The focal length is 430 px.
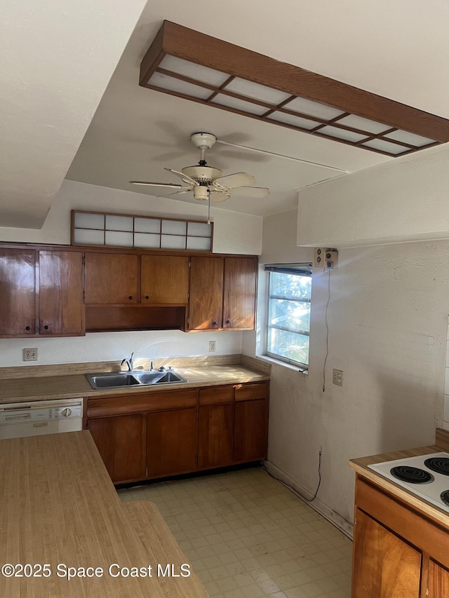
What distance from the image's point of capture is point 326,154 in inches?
97.5

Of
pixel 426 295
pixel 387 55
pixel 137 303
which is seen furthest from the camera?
pixel 137 303

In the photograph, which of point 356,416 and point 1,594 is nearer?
point 1,594

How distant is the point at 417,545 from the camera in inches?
73.7

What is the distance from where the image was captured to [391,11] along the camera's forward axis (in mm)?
1250

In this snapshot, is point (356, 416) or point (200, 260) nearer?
point (356, 416)

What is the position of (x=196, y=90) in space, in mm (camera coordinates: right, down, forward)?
(-110, -826, 1689)

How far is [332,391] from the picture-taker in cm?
337

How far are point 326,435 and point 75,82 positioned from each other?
3.19 meters

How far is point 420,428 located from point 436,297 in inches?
31.6

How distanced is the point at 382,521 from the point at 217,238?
2.85 metres

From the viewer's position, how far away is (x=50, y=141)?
1.25 metres

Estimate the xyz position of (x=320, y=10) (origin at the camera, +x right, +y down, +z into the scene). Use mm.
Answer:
(288, -862, 1277)

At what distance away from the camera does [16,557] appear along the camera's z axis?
1402 mm

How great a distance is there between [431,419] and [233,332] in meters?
2.50

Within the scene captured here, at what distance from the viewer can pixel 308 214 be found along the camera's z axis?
123 inches

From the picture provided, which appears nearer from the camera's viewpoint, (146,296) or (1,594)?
(1,594)

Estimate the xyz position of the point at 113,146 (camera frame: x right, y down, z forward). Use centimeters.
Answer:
(-71, -98, 274)

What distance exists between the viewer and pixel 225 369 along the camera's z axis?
14.6 ft

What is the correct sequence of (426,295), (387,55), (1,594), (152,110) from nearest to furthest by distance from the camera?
(1,594) < (387,55) < (152,110) < (426,295)

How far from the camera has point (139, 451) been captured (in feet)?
12.3

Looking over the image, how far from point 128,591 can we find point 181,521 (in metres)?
2.21

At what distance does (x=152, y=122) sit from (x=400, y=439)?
2.43m
